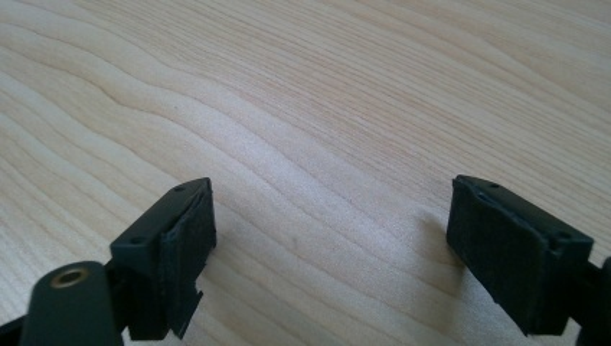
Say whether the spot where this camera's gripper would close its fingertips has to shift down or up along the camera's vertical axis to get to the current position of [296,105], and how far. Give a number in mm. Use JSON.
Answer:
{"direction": "up", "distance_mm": 37}

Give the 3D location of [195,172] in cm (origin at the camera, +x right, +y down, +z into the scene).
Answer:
(-4.0, -0.1, 11.6)

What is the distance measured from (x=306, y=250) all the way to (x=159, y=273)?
50mm

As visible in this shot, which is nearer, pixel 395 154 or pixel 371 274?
pixel 371 274

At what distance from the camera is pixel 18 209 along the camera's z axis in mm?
108

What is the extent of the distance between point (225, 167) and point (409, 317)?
0.260 ft

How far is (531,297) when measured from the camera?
6.2 cm

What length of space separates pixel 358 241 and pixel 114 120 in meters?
0.11

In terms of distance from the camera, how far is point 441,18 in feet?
0.53

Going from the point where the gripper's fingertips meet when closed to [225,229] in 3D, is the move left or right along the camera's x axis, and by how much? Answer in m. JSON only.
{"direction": "left", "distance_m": 0.035}

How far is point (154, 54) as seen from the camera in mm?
146

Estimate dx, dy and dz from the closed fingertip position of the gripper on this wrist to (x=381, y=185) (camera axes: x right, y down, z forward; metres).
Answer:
(0.019, -0.004, 0.001)

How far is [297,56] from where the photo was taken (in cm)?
14.6

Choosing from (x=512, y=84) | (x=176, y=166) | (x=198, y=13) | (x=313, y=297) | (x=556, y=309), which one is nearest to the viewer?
(x=556, y=309)

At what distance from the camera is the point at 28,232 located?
10.4 cm

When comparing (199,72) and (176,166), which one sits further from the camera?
(199,72)

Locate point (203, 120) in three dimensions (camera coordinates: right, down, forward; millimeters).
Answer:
(-41, -22, 127)

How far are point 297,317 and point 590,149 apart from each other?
12.9 cm

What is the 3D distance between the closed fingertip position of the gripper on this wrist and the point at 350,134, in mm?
28

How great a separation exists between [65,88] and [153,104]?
4.1 cm

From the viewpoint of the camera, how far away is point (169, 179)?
0.11m

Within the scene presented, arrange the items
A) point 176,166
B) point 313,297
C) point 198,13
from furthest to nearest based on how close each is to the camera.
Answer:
point 198,13 > point 176,166 > point 313,297

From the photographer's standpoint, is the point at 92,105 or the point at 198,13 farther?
the point at 198,13

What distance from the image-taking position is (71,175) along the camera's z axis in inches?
4.50

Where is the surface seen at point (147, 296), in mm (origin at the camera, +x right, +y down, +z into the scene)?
(-30, 24, 60)

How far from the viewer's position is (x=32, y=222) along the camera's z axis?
10.6 centimetres

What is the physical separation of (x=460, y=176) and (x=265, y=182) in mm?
64
